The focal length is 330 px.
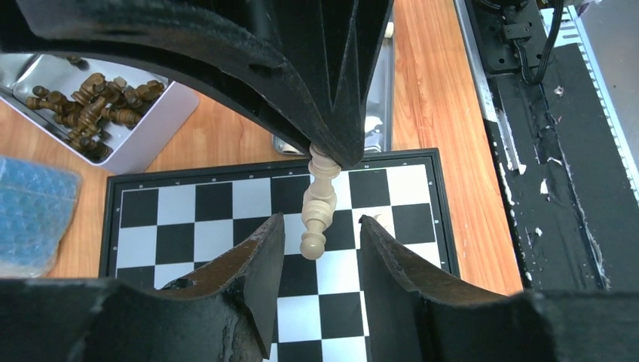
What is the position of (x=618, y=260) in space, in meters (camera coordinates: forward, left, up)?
(0.293, -0.266, -0.069)

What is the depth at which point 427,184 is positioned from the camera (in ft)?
0.979

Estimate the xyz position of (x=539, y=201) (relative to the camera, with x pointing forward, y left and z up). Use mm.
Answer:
(312, -207, -17)

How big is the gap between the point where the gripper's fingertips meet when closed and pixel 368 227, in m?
0.030

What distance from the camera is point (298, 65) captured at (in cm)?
8.4

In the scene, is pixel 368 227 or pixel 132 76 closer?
pixel 368 227

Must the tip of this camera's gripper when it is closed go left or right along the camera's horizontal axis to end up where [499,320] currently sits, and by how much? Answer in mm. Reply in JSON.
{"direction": "right", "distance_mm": 22}

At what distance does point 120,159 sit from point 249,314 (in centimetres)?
28.4

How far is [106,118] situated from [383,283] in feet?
1.201

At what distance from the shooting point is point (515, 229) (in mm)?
307

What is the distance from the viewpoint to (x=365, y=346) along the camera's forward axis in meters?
0.266

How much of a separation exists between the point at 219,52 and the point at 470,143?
312mm

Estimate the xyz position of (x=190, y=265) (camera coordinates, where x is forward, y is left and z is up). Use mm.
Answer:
(287, 119, -72)

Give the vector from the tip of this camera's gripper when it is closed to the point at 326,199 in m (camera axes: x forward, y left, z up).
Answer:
(0.014, -0.002, 0.010)

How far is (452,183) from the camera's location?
0.319m

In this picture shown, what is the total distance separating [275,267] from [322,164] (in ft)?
0.177

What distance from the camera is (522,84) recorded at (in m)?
0.343

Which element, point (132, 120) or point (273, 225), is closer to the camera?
point (273, 225)

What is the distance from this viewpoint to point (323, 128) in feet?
0.367

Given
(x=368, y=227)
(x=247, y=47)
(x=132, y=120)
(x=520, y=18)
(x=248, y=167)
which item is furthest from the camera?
(x=520, y=18)

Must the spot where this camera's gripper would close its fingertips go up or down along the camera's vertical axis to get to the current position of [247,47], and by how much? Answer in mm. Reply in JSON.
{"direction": "up", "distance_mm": 45}

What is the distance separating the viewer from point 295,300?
0.906ft

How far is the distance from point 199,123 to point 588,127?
0.398 meters

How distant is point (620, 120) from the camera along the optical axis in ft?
1.070

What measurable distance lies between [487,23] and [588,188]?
20.0cm

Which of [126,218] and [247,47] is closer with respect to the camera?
[247,47]

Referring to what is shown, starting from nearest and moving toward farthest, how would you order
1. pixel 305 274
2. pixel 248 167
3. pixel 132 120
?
pixel 305 274, pixel 248 167, pixel 132 120
